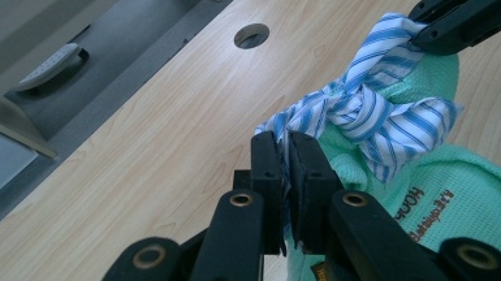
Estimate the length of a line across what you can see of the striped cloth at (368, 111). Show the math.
Physical size ≈ 4.6 cm
Edges: (339, 78), (411, 159)
Size in pixels = sqrt((411 - 339)^2 + (159 - 78)^2) = 108 px
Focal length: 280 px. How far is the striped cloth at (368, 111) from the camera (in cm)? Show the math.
Depth = focal length * physical size / size in pixels = 280 * 4.6 / 108 = 11.9 cm
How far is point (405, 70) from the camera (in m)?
0.143
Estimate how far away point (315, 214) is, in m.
0.076
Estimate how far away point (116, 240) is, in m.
0.273
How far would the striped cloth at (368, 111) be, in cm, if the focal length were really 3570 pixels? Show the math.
Depth = focal length * physical size / size in pixels = 3570 * 4.6 / 108 = 152.1 cm
